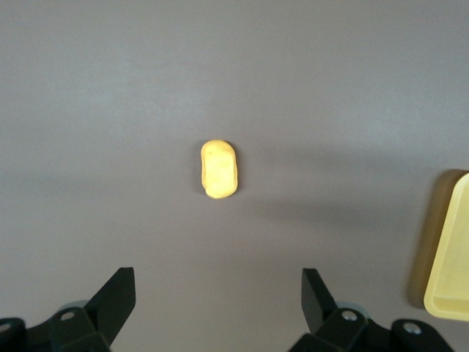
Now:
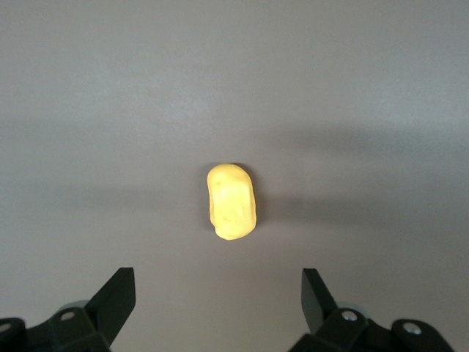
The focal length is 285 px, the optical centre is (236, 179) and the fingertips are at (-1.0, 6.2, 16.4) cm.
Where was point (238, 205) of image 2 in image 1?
[224, 171]
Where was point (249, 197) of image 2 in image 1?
[233, 165]
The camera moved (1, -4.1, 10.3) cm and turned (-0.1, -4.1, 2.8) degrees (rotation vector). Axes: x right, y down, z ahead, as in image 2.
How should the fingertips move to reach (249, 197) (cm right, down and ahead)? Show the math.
In image 1: (233, 165)
Lens distortion: small
Without the rotation = (233, 165) rotated by (0.1, 4.1, -2.8) degrees = (253, 164)
Shift in y = 164 - 197 = -33 px
Pixels from centre = 164 - 179 = -15 px
Depth = (focal length * move down - pixels from centre * move ahead) / shift = (285 * (-4.1) - (-15) * 10.3) / (-33) = (-1168.5 - (-154.5)) / (-33) = -1014 / (-33) = 30.7 cm
Right of the camera = (x - centre x) * depth / focal length = (249 - 236) * 30.7 / 285 = 1.4 cm
Down from the camera = (y - centre y) * depth / focal length = (197 - 179) * 30.7 / 285 = 1.9 cm
Offset = (right, down, depth) - fingertips = (1.4, 1.9, 30.7) - (-1.0, 6.2, 16.4) = (2.4, -4.3, 14.3) cm
Between the fingers? no
